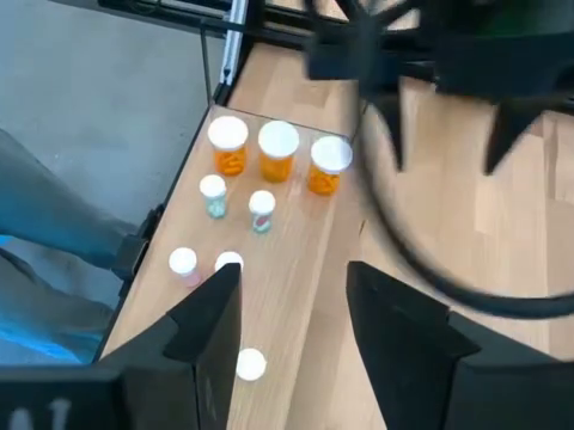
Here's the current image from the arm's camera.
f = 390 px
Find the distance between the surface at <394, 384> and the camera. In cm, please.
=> 8.0 cm
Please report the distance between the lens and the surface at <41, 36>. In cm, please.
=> 175.2 cm
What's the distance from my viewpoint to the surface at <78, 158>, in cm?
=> 147.4 cm
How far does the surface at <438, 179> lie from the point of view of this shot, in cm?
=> 56.1 cm
